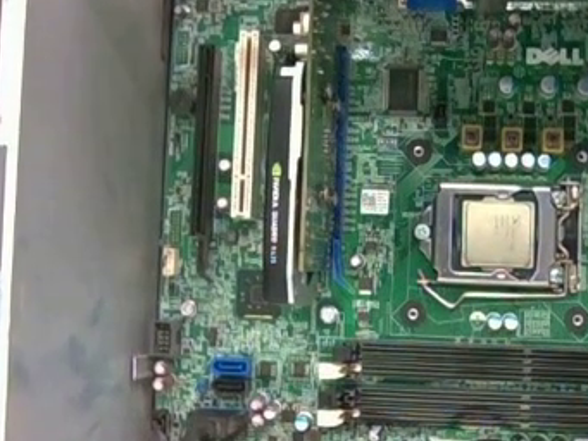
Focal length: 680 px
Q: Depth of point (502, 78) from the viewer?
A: Approximately 0.302 meters.
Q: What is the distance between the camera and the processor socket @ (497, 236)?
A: Approximately 0.299 meters.
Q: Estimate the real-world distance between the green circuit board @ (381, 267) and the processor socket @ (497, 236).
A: Approximately 0.055 meters.
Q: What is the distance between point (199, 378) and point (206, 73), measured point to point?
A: Approximately 0.142 meters.
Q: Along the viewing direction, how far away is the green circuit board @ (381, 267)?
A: Approximately 0.314 meters.
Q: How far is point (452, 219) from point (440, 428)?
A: Approximately 0.096 meters.
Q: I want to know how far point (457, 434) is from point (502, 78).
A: Approximately 0.164 meters.
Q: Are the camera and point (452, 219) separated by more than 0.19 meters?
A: Yes.
